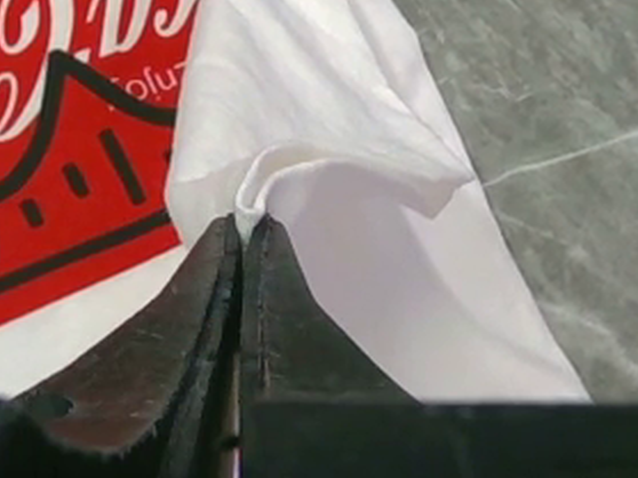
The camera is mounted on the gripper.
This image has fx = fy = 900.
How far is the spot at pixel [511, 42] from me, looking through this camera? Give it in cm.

Estimated at 41.1 centimetres.

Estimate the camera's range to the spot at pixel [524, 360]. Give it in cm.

Depth: 38.2 centimetres.

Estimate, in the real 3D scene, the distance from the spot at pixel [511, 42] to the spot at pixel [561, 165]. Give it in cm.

Just about 6.1 centimetres.

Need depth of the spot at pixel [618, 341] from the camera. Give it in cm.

Maybe 39.4 centimetres.

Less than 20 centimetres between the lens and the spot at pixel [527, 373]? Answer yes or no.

no

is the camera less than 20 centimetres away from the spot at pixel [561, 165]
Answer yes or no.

no

